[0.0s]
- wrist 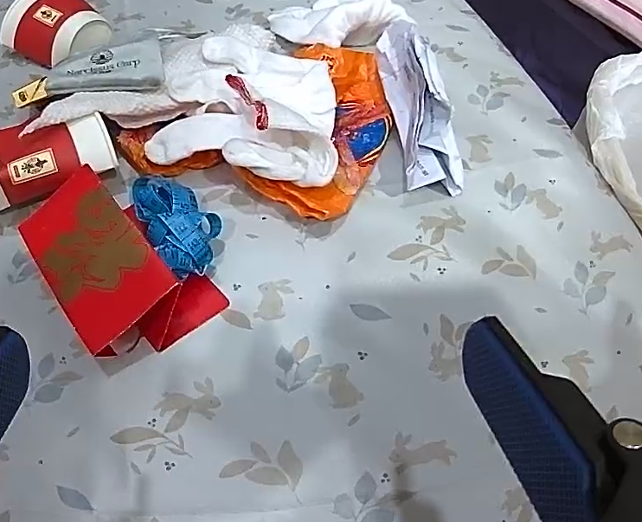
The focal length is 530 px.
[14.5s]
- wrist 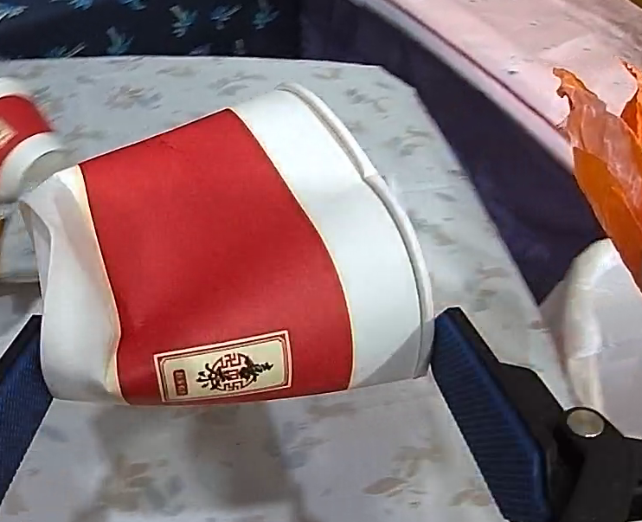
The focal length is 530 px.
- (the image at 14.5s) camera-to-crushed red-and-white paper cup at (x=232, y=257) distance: 11 cm
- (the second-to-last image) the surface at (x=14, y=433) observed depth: 22 cm
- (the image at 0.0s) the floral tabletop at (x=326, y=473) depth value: 22 cm
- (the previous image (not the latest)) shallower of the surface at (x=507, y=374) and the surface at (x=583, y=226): The surface at (x=507, y=374)
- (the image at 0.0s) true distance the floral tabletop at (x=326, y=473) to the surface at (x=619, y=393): 15 cm
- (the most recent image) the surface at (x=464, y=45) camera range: 53 cm
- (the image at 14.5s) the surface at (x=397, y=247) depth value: 12 cm
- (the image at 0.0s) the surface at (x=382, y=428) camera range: 23 cm
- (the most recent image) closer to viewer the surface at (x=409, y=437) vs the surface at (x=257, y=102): The surface at (x=257, y=102)
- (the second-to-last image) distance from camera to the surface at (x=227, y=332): 26 cm
